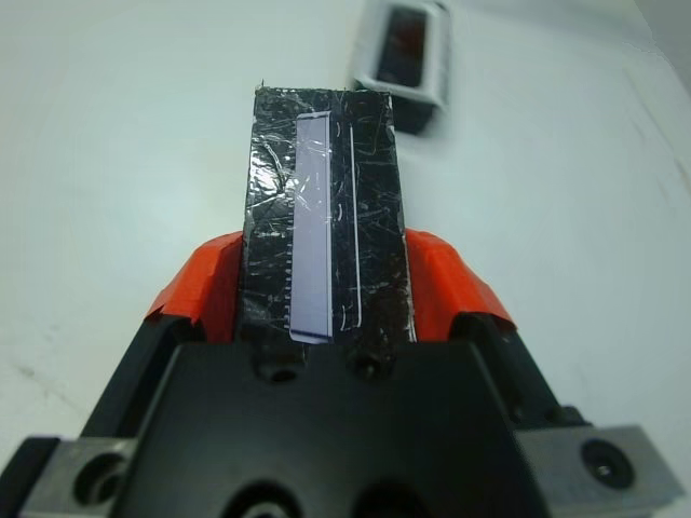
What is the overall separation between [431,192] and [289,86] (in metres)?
0.107

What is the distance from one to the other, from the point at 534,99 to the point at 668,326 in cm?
15.7

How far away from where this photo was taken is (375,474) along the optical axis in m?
0.042

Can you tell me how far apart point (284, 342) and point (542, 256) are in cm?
13.2

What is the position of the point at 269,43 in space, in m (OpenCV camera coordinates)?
(-0.037, -0.150, 0.212)

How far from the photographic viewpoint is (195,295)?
84mm

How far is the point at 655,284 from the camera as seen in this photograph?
0.156 m

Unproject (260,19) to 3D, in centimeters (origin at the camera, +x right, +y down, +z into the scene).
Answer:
(-4.5, -17.5, 22.3)

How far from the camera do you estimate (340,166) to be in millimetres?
127

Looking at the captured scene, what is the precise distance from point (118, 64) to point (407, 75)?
6.52 inches

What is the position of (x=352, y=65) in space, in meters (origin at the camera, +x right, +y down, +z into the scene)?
(0.017, -0.135, 0.211)

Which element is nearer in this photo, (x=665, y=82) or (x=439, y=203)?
(x=439, y=203)

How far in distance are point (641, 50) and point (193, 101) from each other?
374mm

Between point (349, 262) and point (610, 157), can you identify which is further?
point (610, 157)

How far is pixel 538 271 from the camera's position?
152 mm

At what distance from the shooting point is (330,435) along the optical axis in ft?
0.150

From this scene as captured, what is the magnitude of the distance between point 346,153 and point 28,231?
0.446 feet

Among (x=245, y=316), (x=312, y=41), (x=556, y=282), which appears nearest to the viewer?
(x=245, y=316)

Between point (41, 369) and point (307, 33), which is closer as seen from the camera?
point (41, 369)

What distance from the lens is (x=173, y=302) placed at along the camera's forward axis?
0.081 metres

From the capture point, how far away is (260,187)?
0.124 metres

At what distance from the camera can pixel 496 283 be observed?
14.7 cm

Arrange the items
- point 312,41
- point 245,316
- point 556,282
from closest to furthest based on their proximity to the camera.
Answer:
point 245,316
point 556,282
point 312,41
